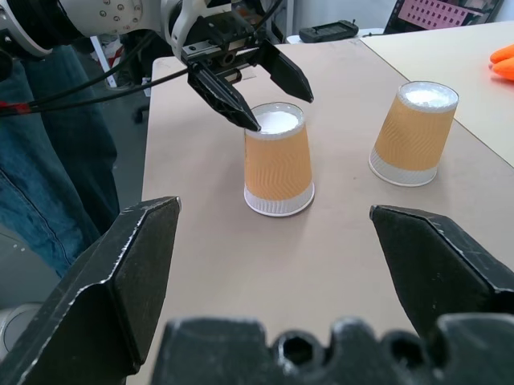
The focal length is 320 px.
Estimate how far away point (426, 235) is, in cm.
7.4
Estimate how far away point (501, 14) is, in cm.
79.5
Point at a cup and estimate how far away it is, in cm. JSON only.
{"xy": [279, 186], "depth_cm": 27.8}
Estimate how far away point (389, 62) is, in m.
0.556
